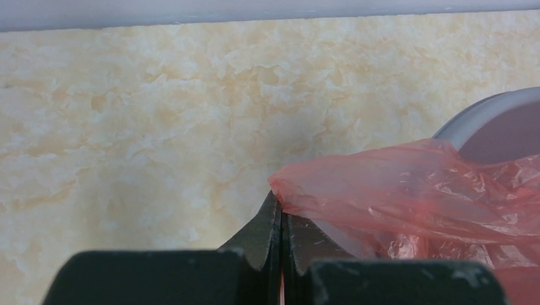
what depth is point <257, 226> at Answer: 3.9 in
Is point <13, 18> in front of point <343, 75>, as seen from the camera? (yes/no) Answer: Yes
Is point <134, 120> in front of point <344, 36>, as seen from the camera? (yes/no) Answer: Yes
